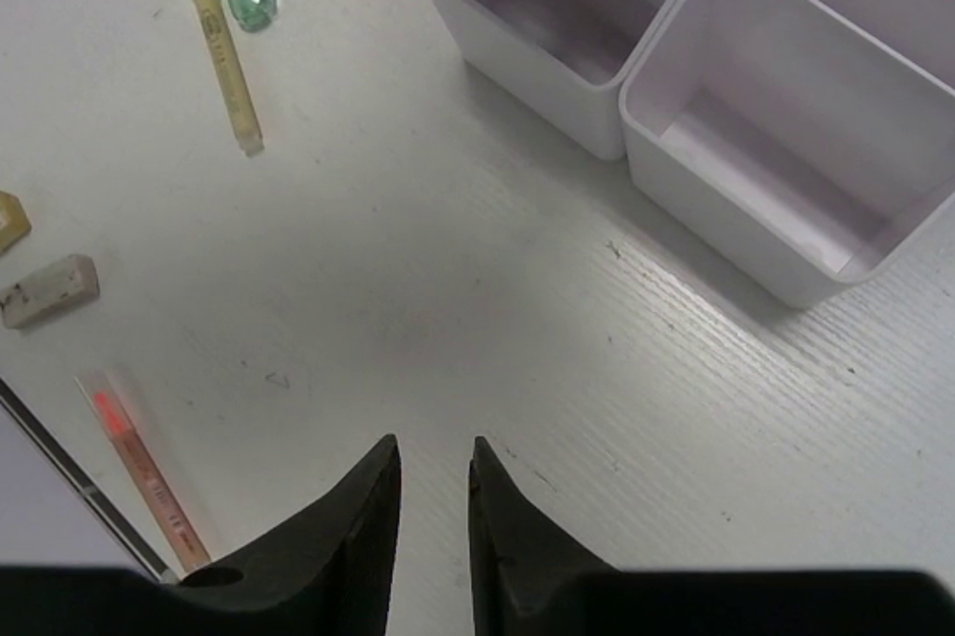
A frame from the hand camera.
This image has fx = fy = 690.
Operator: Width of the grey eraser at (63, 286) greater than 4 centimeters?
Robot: Nope.
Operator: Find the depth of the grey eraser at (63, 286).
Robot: About 34.3 centimeters.
